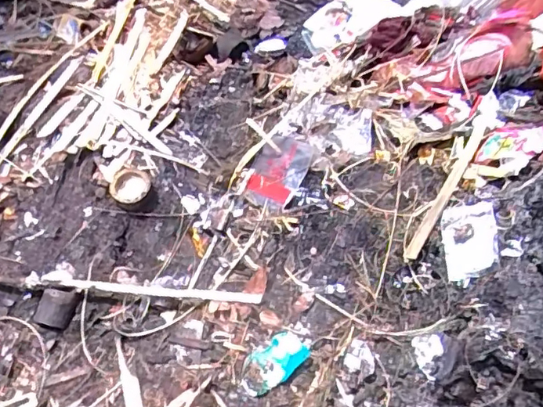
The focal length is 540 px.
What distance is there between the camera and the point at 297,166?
42.95 inches

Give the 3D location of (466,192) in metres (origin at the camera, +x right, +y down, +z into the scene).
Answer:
(0.346, -0.019, 0.967)

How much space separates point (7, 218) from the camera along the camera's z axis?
121.3cm

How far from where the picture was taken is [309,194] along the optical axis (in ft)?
3.462

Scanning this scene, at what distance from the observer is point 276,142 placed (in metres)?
1.153

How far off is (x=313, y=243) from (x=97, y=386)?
46.3 centimetres

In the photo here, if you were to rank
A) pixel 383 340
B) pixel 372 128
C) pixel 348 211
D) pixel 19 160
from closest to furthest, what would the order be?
1. pixel 383 340
2. pixel 348 211
3. pixel 372 128
4. pixel 19 160

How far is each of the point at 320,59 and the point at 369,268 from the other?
1.932 feet

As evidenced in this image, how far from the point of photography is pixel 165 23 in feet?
5.581

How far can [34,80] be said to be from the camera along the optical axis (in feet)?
4.785

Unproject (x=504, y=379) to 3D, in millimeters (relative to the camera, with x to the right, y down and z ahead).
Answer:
(347, 264, 816)

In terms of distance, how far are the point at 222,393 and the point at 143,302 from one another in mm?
251

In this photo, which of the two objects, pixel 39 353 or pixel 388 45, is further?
pixel 388 45

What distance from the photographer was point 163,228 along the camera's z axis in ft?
3.900

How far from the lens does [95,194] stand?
122.8 centimetres

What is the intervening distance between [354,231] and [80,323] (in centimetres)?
55.5

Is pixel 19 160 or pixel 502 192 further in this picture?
pixel 19 160

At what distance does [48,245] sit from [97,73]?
554 millimetres

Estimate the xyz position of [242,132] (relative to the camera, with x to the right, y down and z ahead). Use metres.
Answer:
(-0.068, -0.167, 1.276)

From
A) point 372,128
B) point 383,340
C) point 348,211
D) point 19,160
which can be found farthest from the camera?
point 19,160

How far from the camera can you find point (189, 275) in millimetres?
1118

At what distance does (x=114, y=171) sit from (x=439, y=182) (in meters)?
0.715
